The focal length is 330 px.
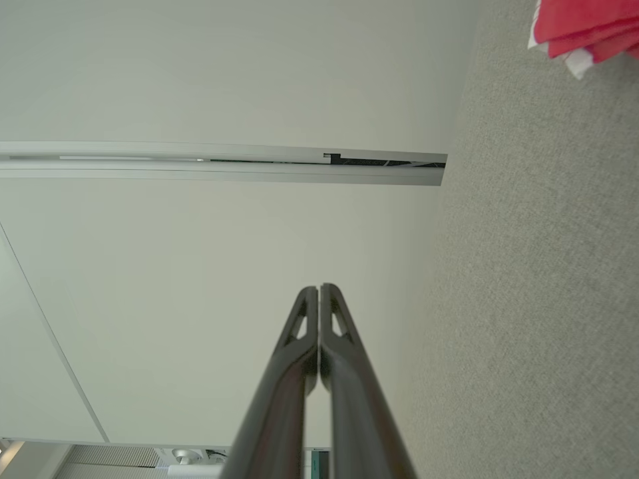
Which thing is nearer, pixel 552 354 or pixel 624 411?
pixel 624 411

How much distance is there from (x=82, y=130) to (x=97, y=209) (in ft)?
0.519

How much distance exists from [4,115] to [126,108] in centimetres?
23.7

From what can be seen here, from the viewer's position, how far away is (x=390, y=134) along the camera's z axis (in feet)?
2.203

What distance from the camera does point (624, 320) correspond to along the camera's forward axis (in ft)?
0.438

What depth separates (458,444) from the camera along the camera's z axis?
0.263 meters

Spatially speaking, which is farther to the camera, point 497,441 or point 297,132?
point 297,132

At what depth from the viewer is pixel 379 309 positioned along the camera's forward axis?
81.6 cm

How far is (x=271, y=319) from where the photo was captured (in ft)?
2.683

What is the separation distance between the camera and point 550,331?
0.174 meters

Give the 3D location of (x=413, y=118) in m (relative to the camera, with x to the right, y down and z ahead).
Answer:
(0.182, -0.236, 0.662)

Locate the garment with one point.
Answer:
(630,27)

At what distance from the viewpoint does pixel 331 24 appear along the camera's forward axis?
594 mm

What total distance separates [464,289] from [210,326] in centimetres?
69.5

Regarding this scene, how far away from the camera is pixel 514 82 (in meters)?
0.233

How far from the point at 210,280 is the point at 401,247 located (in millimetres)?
455

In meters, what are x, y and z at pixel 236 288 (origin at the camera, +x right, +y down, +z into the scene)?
(-0.200, 0.117, 0.781)
